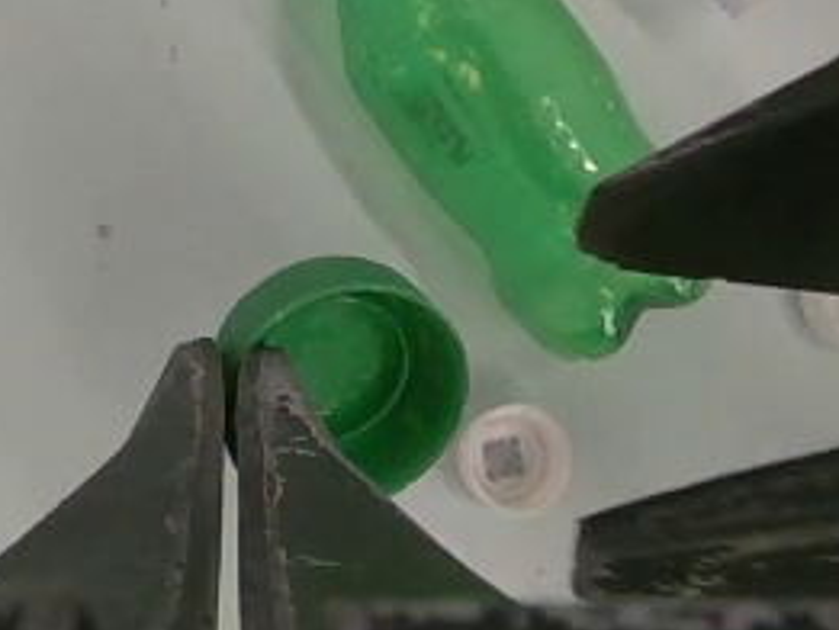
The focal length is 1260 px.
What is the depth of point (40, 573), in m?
0.084
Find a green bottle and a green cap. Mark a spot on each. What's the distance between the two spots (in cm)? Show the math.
Green bottle: pixel (477, 72), depth ≈ 33.6 cm
Green cap: pixel (377, 351), depth ≈ 15.7 cm
Gap across the image ≈ 7.3 cm
Depth gap = 33.6 − 15.7 = 17.9 cm
Distance = √(gap across the image² + depth gap²) = √(7.3² + 17.9²) = 19.3 cm
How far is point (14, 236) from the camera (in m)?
0.350
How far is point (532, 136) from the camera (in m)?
0.334
